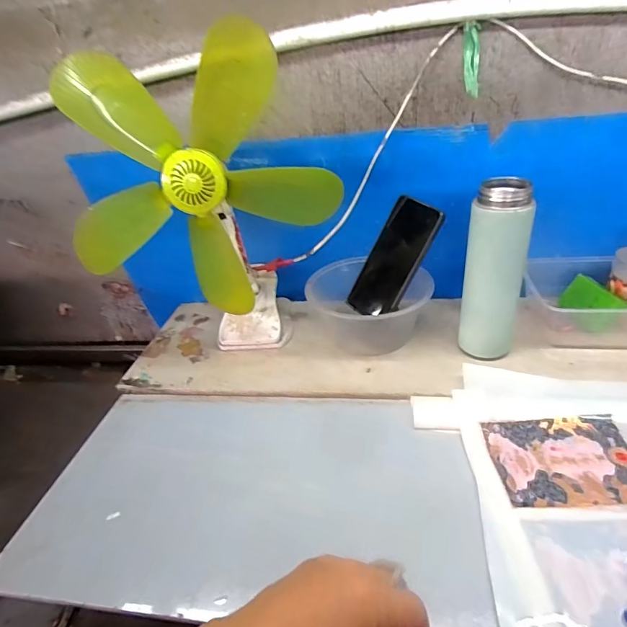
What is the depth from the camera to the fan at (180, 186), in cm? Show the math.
Edge pixels: (230, 16), (228, 313)
Physical span across the view ≈ 35.5 cm
Span in the image = √((230 - 228)² + (313 - 16)²) = 297 px
Focal length ≈ 410 px
Depth = focal length · physical span / span in the image = 410 · 35.5 / 297 = 49.0 cm
